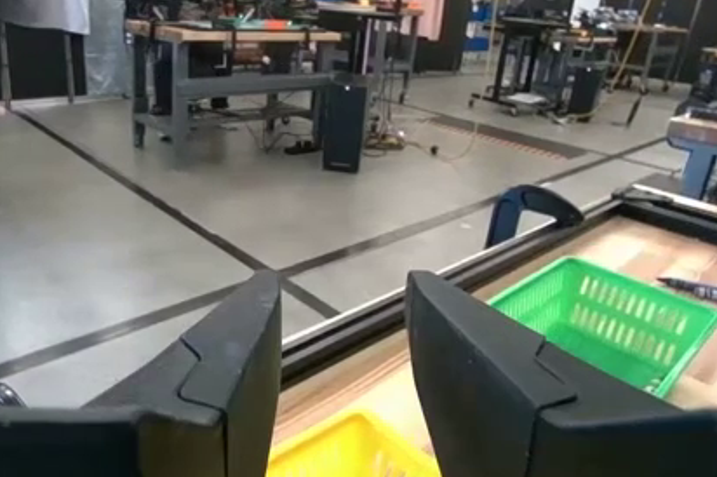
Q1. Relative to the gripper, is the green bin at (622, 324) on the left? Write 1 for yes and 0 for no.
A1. 0

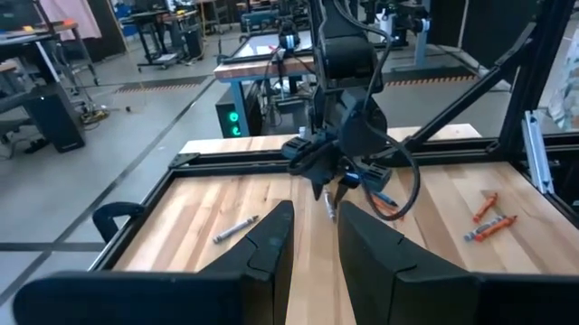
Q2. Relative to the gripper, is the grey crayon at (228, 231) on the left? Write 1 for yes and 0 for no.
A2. 1

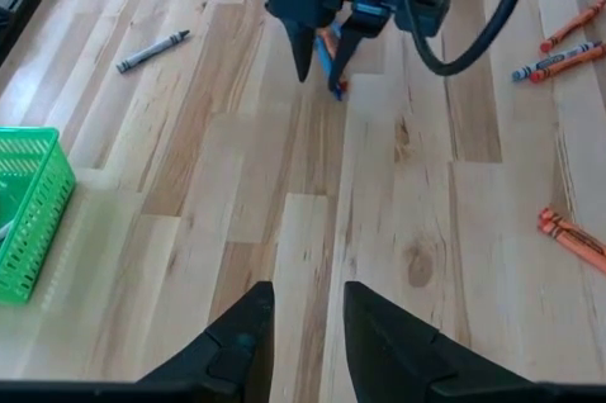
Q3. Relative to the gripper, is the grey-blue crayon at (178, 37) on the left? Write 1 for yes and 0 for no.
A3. 1

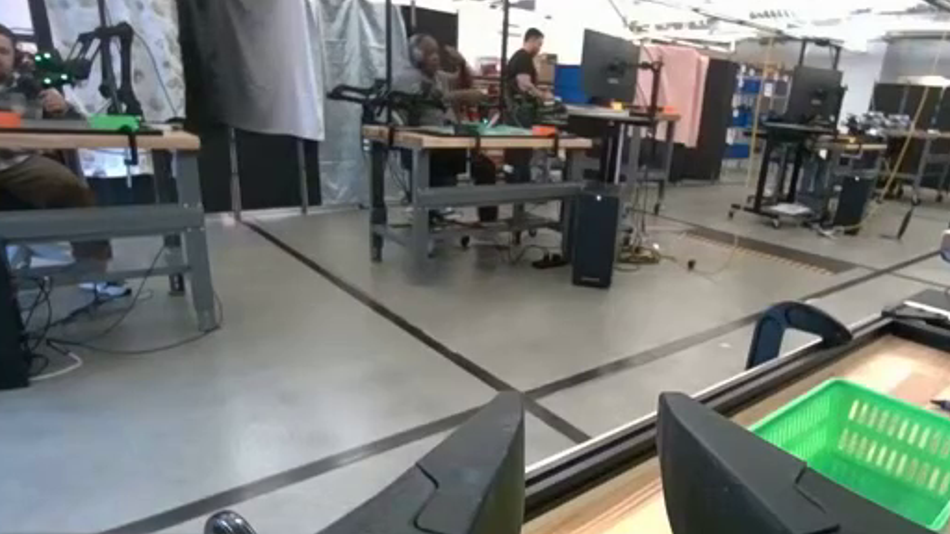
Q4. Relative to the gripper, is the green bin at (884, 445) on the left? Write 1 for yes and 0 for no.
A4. 0

